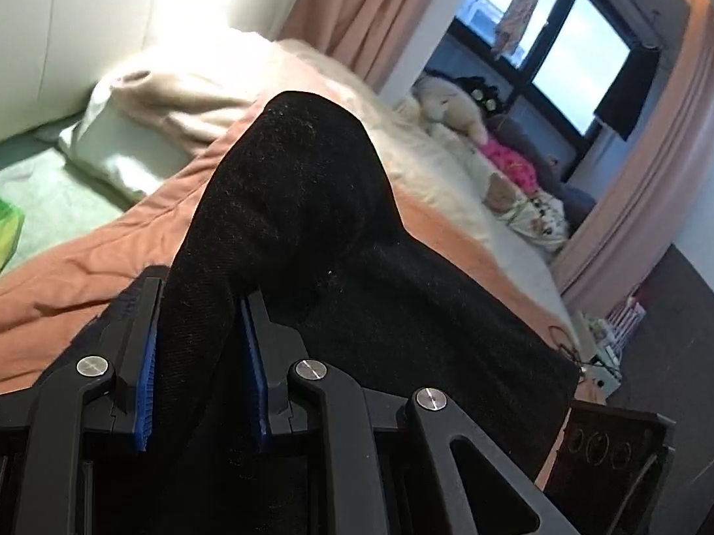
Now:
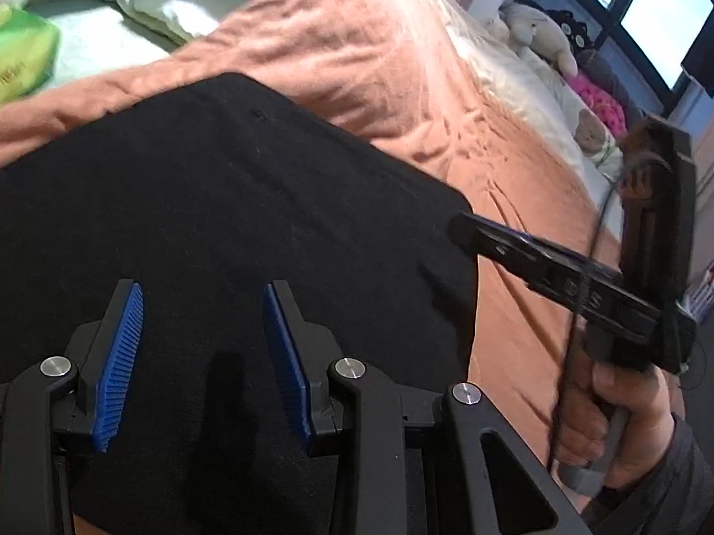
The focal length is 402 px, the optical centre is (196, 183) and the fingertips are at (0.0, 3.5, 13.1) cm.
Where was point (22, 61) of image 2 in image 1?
out of view
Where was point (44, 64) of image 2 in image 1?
[11, 244]
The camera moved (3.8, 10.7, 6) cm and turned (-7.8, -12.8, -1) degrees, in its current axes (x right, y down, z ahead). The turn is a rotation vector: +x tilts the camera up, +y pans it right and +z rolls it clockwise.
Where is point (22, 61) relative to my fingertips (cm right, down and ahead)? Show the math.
In image 1: out of view, so can't triangulate
Estimated depth ≈ 28.4 cm
Right of the camera ≈ -13.7 cm
Down from the camera ≈ -9.6 cm
From the fingertips = (right, down, depth) − fingertips = (-13.7, -9.6, 28.4) − (0.0, 3.5, 13.1) = (-13.7, -13.1, 15.3) cm
If I closed now, would that point be between the fingertips? no
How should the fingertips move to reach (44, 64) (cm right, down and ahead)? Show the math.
In image 1: (11, 244)
Lens distortion: too large to triangulate
Estimated depth ≈ 31.4 cm
Right of the camera ≈ -12.9 cm
Down from the camera ≈ -10.1 cm
From the fingertips = (right, down, depth) − fingertips = (-12.9, -10.1, 31.4) − (0.0, 3.5, 13.1) = (-12.9, -13.6, 18.3) cm
If I closed now, would that point be between the fingertips? no
